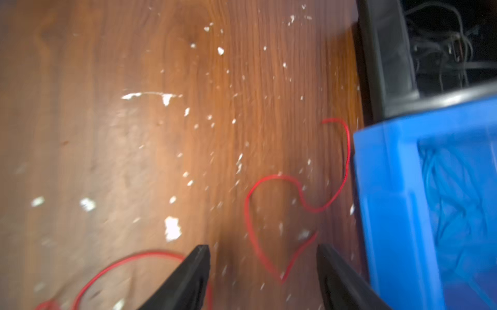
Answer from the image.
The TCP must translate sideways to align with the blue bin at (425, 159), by 0.189 metres right.
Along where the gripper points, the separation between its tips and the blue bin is 0.113 metres.
